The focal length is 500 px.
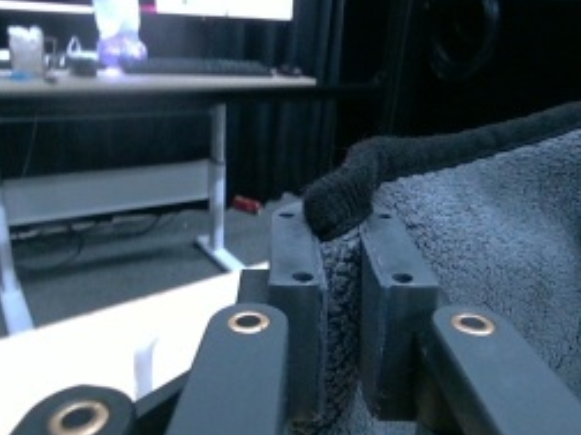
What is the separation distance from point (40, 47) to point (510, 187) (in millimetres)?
1211

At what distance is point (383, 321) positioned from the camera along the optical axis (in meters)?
0.078

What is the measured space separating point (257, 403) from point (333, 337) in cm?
4.0

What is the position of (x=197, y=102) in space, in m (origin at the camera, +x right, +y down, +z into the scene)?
(-0.218, -0.269, 1.162)

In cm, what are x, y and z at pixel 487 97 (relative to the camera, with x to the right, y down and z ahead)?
(55.2, -33.6, 140.9)

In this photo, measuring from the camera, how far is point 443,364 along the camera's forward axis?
0.067m

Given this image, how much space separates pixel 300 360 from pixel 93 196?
169.6 centimetres

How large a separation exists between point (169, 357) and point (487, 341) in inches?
16.88

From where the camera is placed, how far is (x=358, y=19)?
1444 millimetres

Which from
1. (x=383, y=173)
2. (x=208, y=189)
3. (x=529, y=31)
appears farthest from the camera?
(x=208, y=189)

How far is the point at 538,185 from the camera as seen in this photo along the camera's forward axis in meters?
0.150

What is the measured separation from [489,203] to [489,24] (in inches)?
54.05

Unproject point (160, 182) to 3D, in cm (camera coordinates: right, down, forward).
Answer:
(-45.9, -12.2, 175.4)

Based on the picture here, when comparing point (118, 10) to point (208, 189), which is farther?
point (208, 189)

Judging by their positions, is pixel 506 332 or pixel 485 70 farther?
pixel 485 70

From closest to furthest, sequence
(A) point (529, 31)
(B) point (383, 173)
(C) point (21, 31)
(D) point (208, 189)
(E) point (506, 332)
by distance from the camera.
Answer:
(E) point (506, 332) → (B) point (383, 173) → (C) point (21, 31) → (A) point (529, 31) → (D) point (208, 189)

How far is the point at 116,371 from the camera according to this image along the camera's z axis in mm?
435

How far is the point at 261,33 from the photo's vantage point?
7.319 ft

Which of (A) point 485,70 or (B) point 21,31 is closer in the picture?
(B) point 21,31

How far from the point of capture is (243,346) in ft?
0.215

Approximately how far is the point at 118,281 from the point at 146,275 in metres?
0.100

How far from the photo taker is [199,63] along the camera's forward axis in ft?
4.869

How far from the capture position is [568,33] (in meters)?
1.185
